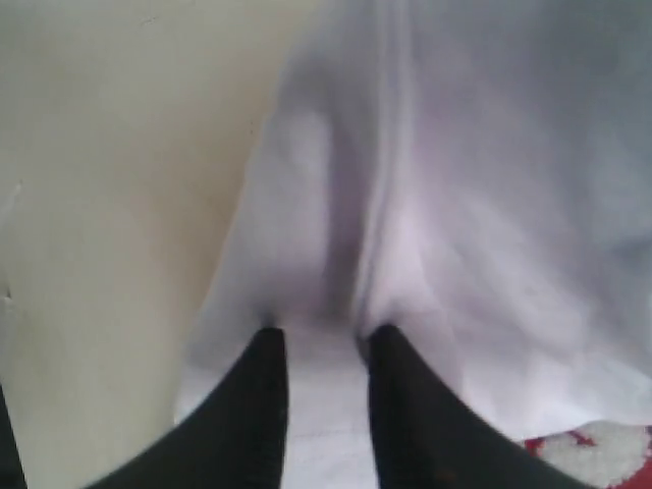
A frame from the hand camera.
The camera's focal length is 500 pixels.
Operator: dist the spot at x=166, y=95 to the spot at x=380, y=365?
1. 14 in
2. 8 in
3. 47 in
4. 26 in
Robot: 1. 14 in
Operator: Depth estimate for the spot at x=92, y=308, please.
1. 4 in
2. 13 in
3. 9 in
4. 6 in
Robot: 2. 13 in
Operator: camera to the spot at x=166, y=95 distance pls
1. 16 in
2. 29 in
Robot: 1. 16 in
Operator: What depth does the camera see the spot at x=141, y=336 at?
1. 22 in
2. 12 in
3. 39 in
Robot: 2. 12 in
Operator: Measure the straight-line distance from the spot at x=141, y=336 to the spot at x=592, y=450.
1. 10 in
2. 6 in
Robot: 1. 10 in
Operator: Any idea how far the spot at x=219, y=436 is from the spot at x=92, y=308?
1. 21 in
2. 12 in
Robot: 2. 12 in
